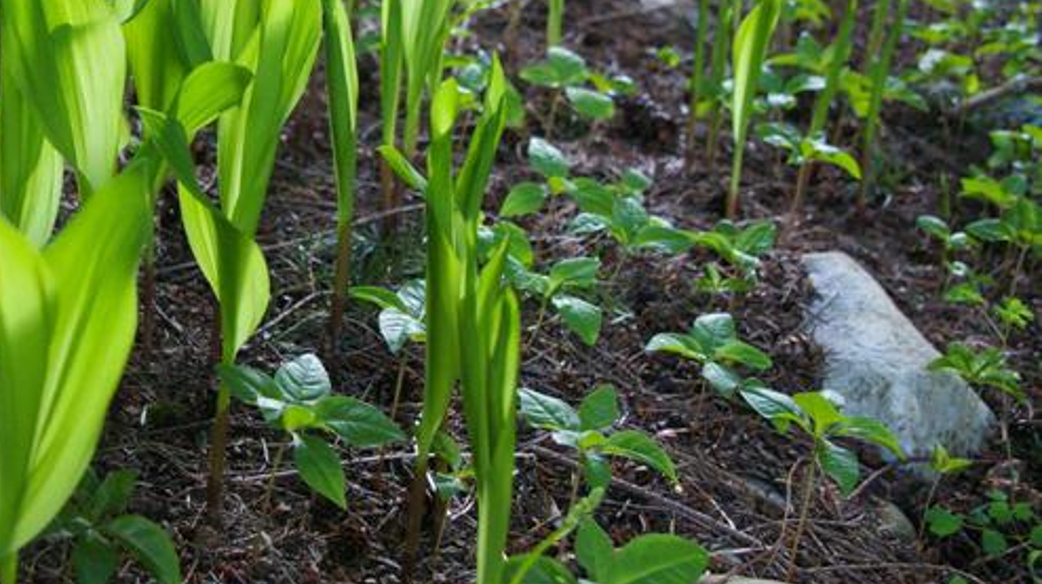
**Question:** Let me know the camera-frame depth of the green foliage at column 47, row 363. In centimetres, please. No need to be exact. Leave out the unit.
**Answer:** 58

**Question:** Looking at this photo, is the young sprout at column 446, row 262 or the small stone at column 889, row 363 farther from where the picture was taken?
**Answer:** small stone

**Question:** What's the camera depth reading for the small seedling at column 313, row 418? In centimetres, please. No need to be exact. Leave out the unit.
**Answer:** 68

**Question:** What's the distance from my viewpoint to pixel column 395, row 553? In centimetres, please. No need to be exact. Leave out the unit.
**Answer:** 74

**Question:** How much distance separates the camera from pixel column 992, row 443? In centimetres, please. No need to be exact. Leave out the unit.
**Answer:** 92

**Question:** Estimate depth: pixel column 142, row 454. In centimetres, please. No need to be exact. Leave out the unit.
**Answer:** 76

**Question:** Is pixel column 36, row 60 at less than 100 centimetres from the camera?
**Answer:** yes

